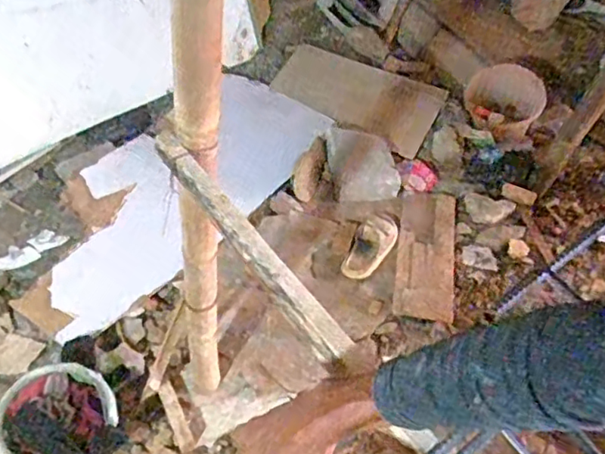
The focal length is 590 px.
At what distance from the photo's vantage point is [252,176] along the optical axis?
7.703 feet

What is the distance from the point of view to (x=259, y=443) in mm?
529

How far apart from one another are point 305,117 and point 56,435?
134.1 centimetres

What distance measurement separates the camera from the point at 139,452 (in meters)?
1.359

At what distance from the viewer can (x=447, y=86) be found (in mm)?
2098

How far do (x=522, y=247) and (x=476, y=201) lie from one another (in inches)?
8.53

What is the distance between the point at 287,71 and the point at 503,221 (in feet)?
3.336

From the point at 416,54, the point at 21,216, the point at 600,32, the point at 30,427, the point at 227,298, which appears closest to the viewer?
the point at 30,427

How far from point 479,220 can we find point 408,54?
2.900 ft

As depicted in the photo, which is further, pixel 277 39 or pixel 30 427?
pixel 277 39

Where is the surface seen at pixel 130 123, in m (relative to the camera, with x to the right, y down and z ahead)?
(-0.600, -0.360, 2.038)

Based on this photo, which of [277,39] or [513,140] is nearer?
[513,140]

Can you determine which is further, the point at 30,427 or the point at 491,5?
the point at 491,5

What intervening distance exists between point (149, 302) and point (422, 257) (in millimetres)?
785

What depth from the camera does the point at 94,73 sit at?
77.25 inches

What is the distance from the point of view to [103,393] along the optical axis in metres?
1.301

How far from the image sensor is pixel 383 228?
174.8cm

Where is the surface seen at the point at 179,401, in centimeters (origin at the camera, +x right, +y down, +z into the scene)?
(-29.7, 42.2, 141.6)

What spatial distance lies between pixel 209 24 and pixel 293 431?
0.456 m

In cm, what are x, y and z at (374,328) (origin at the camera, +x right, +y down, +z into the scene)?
(19.2, 27.0, 155.9)

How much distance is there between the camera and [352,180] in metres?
1.892

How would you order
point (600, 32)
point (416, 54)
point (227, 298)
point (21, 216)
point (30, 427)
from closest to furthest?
point (30, 427)
point (227, 298)
point (21, 216)
point (600, 32)
point (416, 54)

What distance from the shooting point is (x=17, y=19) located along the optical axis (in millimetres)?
1822
